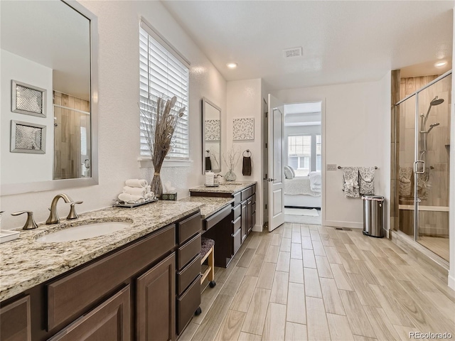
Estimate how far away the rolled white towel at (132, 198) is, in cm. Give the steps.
Edge pixels: (118, 195), (143, 199)
Physical span ≈ 16.9 cm
Apparent span = √((143 - 118)² + (199 - 195)²) = 25 px
Focal length ≈ 230 px
Distance from the camera = focal length · physical span / apparent span = 230 · 16.9 / 25 = 155.5 cm
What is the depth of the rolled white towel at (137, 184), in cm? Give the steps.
Edge pixels: (124, 182), (148, 183)
Physical span ≈ 16.6 cm
Apparent span = √((148 - 124)² + (183 - 182)²) = 24 px
Distance from the camera = focal length · physical span / apparent span = 230 · 16.6 / 24 = 159.1 cm
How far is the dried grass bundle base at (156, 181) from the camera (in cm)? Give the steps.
Edge pixels: (156, 165), (156, 197)
Physical span ≈ 26.4 cm
Apparent span = 197 - 165 = 32 px
Distance from the camera = focal length · physical span / apparent span = 230 · 26.4 / 32 = 189.8 cm
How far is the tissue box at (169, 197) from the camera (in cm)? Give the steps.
Edge pixels: (161, 196), (177, 196)
Physical span ≈ 13.0 cm
Apparent span = 177 - 161 = 16 px
Distance from the camera = focal length · physical span / apparent span = 230 · 13.0 / 16 = 186.9 cm
